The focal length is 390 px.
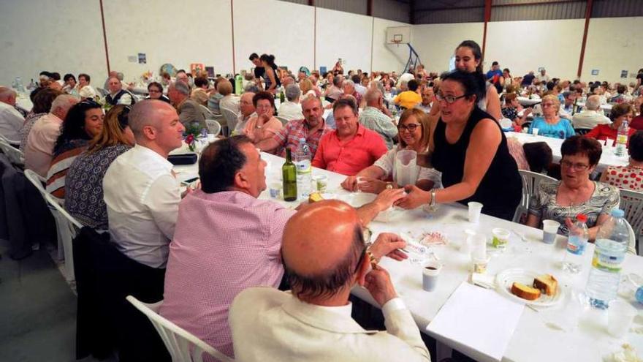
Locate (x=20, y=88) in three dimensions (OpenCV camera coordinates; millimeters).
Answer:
(-6461, -1973, 8336)

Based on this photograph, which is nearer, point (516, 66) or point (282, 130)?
point (282, 130)

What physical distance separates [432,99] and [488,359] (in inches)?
219

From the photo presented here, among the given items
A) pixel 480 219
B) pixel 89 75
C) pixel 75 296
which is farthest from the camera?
pixel 89 75

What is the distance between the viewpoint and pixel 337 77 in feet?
29.0

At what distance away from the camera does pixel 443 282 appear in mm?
1476

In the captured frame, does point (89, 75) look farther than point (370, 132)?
Yes

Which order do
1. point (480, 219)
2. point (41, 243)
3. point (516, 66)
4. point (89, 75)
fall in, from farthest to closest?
point (516, 66)
point (89, 75)
point (41, 243)
point (480, 219)

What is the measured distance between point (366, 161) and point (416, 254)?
1602mm

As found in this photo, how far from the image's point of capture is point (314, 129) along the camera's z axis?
3727 millimetres

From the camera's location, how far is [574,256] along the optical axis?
1.63 m

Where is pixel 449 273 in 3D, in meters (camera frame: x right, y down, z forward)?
(0.50, 0.37, 1.53)

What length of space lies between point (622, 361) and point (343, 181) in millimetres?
1826

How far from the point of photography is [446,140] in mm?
2215

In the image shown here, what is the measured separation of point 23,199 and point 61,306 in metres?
1.05

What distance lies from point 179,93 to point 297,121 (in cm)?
282

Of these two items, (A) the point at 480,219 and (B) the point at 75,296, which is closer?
(A) the point at 480,219

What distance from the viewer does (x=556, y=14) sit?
15.7 metres

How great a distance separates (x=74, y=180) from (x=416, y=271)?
6.37 ft

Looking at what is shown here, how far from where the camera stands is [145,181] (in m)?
1.87

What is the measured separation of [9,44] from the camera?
873 cm

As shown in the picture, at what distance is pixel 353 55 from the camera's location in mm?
17516

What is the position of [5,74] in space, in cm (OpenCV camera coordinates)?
(-717, -242, 883)
